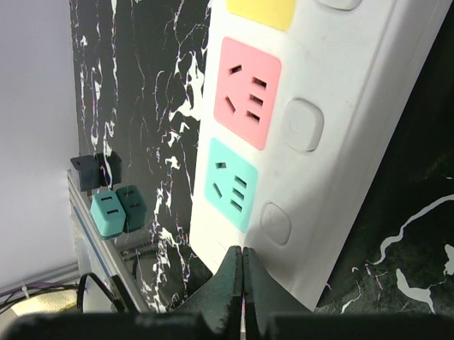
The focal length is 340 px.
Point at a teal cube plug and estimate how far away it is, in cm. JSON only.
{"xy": [108, 211], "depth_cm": 36.9}
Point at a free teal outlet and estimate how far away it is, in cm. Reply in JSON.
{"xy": [231, 177], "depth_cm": 14.5}
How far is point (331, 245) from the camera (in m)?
0.129
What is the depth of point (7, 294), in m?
0.682
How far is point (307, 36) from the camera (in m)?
0.097
